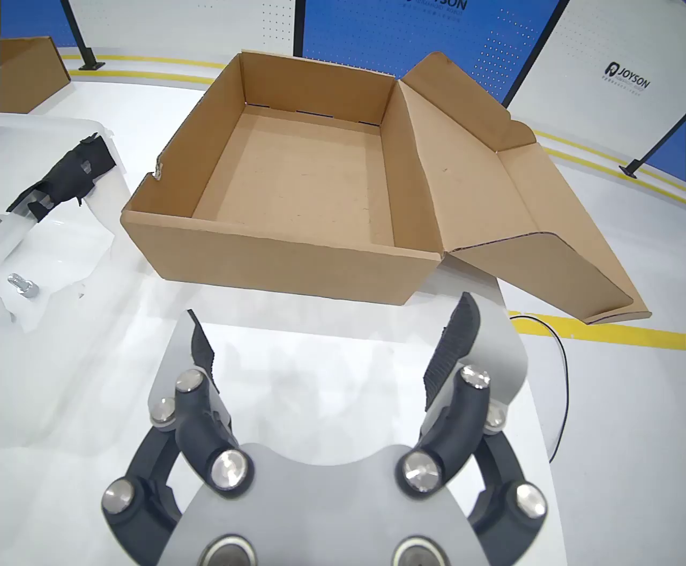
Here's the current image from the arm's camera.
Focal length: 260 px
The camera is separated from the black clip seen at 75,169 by 0.126 m.
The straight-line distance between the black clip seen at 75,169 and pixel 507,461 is 0.222 m.
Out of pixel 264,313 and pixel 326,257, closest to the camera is pixel 326,257.
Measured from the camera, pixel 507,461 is 0.073 m away.
